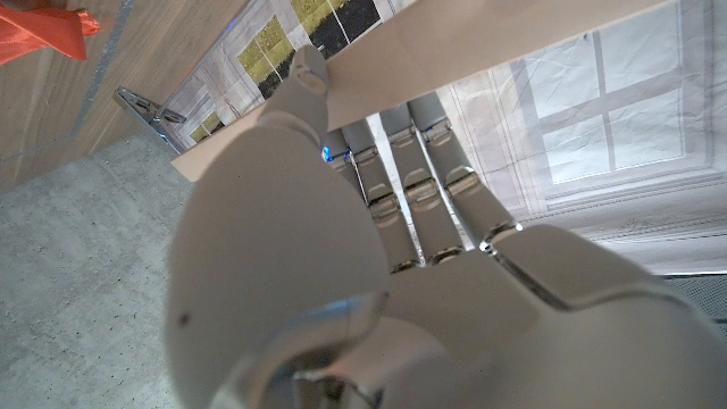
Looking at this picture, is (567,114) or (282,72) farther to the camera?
(282,72)

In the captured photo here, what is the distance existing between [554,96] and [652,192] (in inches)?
10.10

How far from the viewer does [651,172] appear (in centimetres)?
44.6

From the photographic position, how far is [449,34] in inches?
3.55

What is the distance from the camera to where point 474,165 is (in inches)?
21.74

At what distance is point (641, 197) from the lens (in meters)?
0.48

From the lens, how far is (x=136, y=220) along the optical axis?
0.81 m

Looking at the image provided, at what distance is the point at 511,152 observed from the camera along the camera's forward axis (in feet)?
1.68

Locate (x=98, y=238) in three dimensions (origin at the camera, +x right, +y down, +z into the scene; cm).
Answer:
(-75.4, 7.2, 73.4)

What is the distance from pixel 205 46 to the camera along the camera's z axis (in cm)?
58.2

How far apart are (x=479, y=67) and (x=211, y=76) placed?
2.535 feet

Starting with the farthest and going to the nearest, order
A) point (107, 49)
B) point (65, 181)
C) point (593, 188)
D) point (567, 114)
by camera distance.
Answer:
1. point (65, 181)
2. point (593, 188)
3. point (567, 114)
4. point (107, 49)

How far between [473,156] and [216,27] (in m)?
0.61

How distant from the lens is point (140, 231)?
32.08 inches

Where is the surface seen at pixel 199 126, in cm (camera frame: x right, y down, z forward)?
(-49.8, -24.4, 79.4)

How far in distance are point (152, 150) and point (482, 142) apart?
1.05 metres

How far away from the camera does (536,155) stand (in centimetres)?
49.8

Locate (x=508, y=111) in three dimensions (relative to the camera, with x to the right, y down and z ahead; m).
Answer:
(0.282, -0.171, 0.473)

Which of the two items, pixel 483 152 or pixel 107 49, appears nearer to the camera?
pixel 107 49

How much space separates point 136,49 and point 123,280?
64.2 cm

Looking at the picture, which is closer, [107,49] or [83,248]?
[107,49]

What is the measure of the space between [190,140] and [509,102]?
36.37 inches

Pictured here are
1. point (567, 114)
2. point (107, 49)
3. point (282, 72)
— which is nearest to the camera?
point (107, 49)
